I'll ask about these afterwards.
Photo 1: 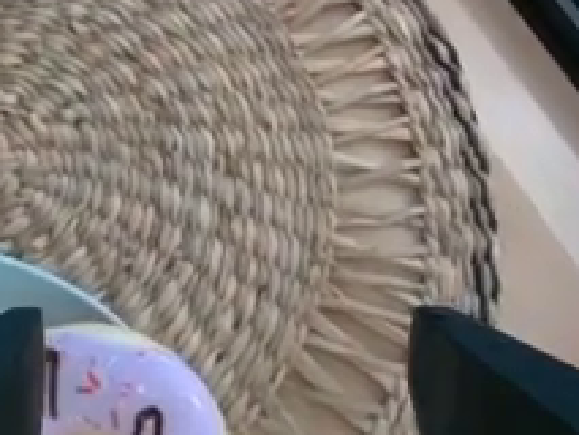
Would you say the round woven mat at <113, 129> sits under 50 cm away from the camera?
Yep
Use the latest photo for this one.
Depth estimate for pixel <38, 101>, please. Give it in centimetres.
30.2 cm
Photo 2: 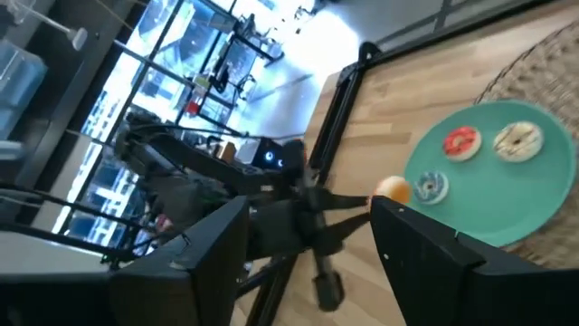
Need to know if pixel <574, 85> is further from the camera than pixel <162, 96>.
Nope
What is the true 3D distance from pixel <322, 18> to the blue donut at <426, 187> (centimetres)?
363.6 cm
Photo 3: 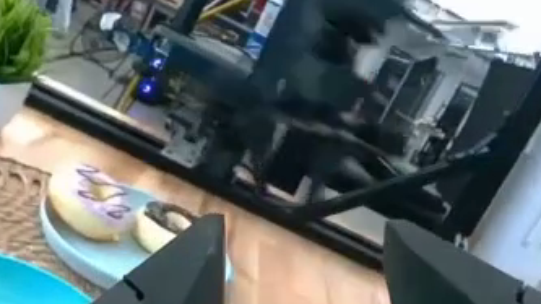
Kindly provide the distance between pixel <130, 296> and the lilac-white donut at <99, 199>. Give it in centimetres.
48.0 cm
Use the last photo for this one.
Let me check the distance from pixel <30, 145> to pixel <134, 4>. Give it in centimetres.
352.6 cm
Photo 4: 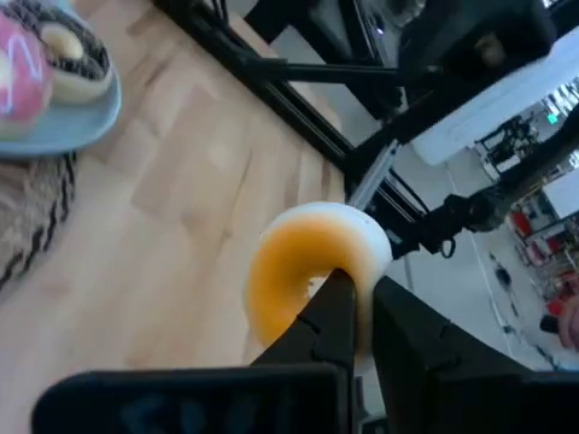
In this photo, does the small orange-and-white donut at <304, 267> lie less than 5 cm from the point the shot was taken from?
Nope
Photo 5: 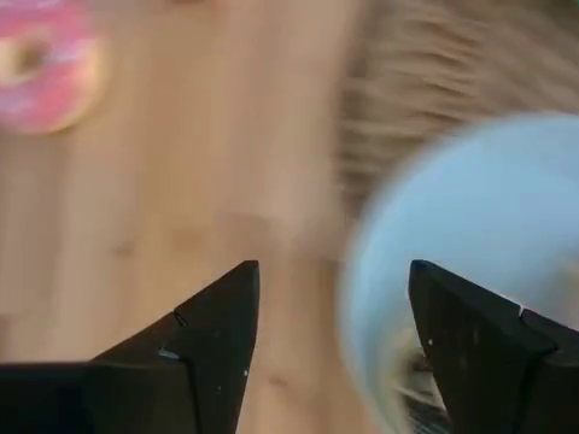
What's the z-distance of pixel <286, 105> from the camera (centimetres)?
22.4 cm
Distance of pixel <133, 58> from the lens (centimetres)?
24.1 cm
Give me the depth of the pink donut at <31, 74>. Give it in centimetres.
25.3 cm
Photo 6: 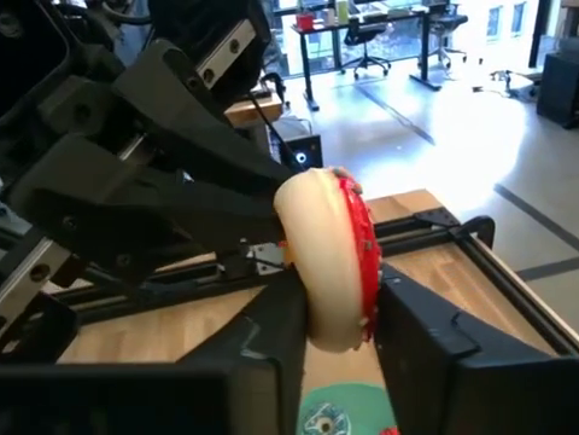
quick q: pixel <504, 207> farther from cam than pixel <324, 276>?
Yep
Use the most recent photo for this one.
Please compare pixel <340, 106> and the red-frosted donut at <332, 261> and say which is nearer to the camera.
The red-frosted donut at <332, 261>
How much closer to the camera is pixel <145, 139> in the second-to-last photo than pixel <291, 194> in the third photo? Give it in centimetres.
62.6 cm
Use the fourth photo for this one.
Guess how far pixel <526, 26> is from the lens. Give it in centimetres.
19.7 cm
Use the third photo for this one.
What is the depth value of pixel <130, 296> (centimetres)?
6.9 cm
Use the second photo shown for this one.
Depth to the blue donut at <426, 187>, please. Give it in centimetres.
41.4 cm
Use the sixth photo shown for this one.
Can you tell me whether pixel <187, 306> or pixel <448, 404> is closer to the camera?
Pixel <448, 404>
